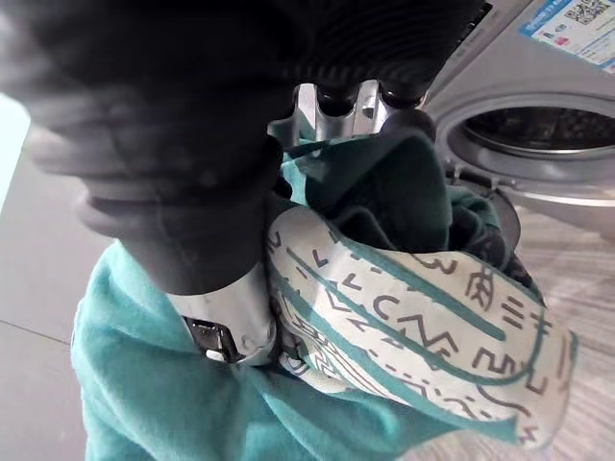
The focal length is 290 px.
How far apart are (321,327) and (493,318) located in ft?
0.14

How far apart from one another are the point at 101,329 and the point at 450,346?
11.1cm

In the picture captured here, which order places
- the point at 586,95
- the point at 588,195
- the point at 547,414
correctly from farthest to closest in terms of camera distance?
the point at 588,195 > the point at 586,95 > the point at 547,414

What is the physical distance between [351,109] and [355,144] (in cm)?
5.9

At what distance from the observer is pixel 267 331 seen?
88 millimetres

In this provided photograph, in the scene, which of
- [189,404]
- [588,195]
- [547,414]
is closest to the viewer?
[547,414]

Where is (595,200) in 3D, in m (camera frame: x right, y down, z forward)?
(0.584, -0.081, 0.560)

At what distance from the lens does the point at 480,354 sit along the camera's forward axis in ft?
0.23

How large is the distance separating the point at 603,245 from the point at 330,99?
97.9cm

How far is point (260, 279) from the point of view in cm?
7.9

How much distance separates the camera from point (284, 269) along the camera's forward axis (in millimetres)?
80

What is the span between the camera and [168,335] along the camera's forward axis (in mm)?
98

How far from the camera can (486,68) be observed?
0.33 metres

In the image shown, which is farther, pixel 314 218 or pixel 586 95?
pixel 586 95

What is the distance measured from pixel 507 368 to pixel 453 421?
1.9 centimetres

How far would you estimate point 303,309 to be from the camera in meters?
0.08

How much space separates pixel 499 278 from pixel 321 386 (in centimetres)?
6.1

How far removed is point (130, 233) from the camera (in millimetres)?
55

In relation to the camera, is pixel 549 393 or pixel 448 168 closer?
pixel 549 393

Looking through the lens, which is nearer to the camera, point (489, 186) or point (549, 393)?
point (549, 393)

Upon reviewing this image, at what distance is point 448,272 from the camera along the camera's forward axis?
0.07m

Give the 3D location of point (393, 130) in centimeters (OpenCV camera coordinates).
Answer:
(3.2, -3.7, 9.7)

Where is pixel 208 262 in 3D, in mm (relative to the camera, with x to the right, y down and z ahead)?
(-20, 5, 65)
